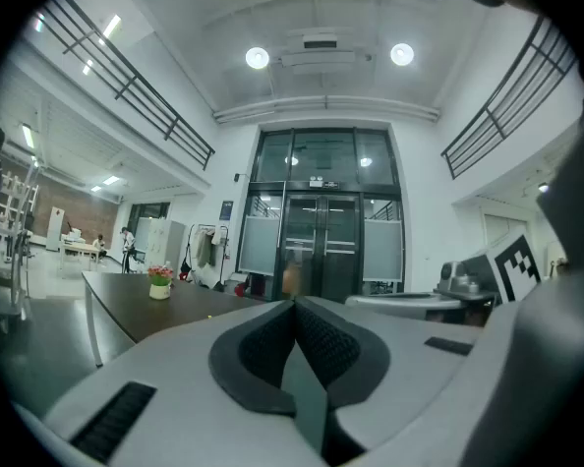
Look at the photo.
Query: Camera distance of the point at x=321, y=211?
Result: around 9.7 ft
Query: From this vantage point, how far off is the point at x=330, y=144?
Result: around 10.7 ft
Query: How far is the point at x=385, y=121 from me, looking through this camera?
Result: around 9.1 ft
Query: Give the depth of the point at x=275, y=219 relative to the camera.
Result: around 10.3 ft
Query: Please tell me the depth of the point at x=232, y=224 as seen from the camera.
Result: around 9.6 ft
